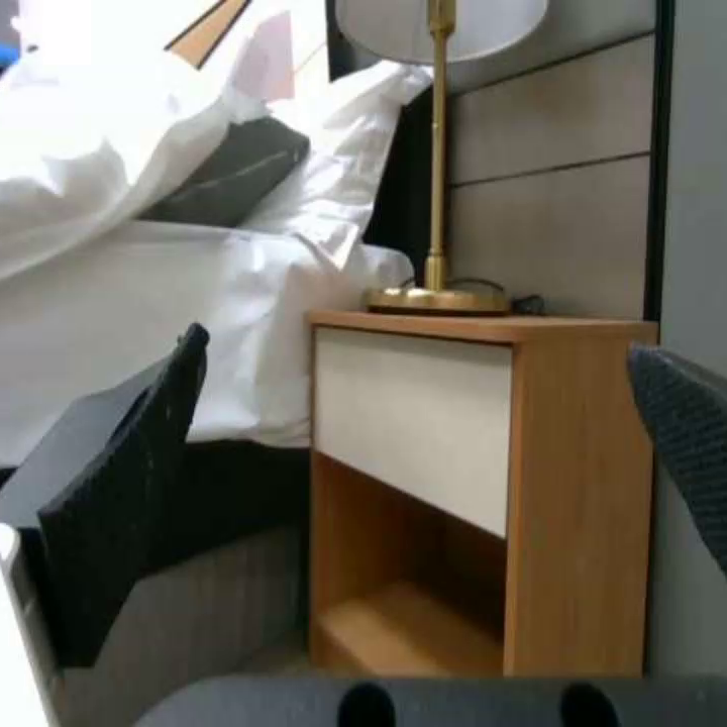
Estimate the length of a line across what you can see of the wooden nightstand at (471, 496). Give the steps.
True size ≈ 47.3 cm
Edges: (312, 492), (649, 502)
Size in pixels = √((649 - 312)² + (502 - 492)²) = 337 px
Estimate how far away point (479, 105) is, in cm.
87.7
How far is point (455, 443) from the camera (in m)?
0.523
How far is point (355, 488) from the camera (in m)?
0.810
